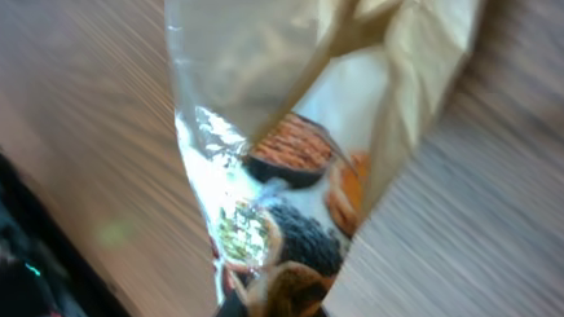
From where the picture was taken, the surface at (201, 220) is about 24.5cm away.
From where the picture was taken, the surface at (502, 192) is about 13.5cm away.
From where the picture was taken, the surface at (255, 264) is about 7.9cm away.
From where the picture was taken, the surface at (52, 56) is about 29.8cm away.
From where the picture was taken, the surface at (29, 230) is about 38.4cm away.
